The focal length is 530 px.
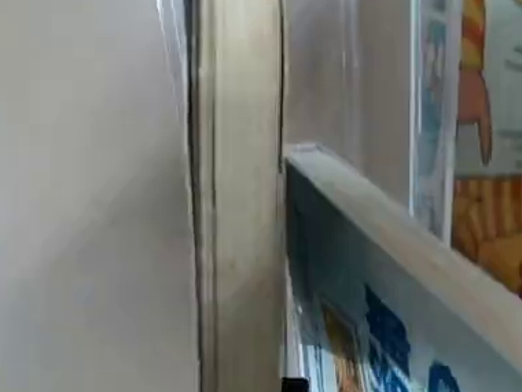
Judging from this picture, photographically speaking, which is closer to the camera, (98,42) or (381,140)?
(98,42)

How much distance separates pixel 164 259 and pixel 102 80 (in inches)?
5.07

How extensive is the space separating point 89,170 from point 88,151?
0.012 m

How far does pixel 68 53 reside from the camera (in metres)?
0.329

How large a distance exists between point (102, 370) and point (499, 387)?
1.203 ft

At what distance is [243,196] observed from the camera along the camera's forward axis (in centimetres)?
8.0

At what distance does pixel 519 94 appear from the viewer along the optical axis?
121 mm

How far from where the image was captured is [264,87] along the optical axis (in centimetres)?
7.8

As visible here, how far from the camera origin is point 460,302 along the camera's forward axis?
129 millimetres

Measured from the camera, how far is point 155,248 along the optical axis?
14.96 inches

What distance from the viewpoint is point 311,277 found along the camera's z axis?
0.770ft

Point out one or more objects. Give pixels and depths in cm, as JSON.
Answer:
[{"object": "book", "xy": [235, 227], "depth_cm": 8.1}]

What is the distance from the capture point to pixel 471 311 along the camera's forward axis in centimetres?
12.6

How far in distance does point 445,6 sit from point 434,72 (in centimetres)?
1.9

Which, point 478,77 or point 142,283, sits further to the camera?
point 142,283

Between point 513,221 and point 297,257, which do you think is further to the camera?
point 297,257

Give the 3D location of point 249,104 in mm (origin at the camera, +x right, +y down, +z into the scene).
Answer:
(-2, -13, 77)

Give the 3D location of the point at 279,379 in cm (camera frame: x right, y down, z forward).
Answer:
(0.3, 3.1, 8.9)
